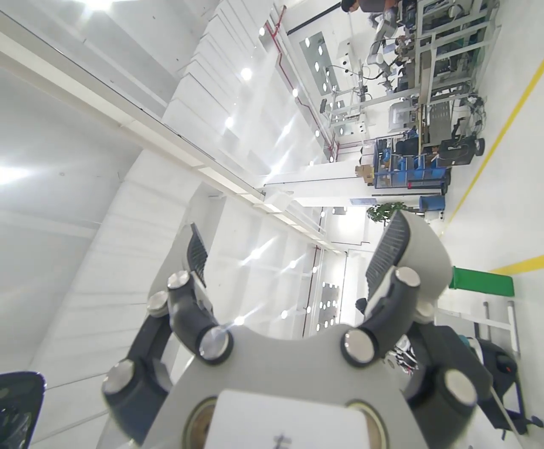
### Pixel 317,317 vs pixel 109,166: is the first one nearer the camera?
No.

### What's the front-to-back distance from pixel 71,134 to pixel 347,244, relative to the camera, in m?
5.09 m.

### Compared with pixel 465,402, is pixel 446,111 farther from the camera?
Yes.

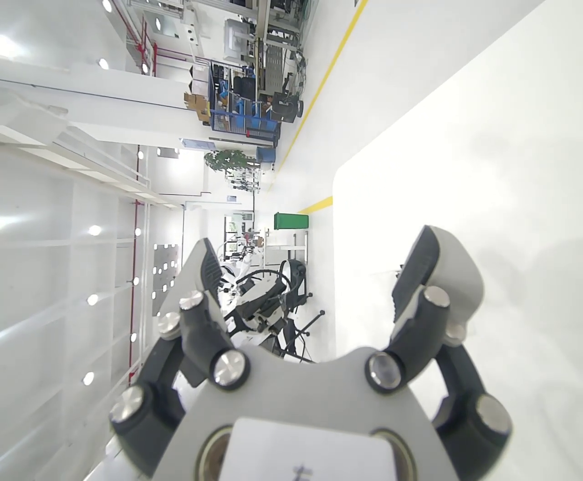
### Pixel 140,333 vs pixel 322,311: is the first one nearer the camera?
No.

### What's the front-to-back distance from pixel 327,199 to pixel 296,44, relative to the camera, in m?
1.06 m.

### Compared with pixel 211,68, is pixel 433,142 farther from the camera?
No.

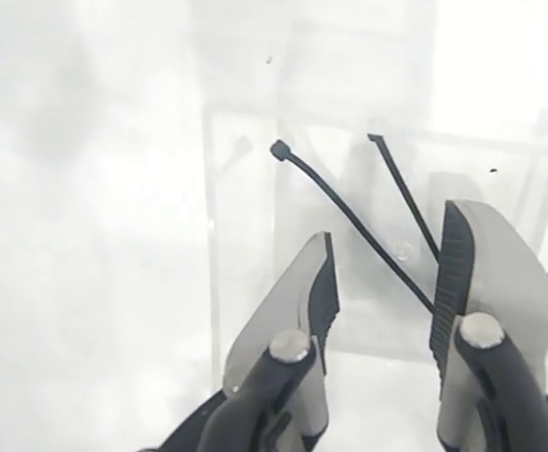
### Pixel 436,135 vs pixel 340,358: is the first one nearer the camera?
Yes.

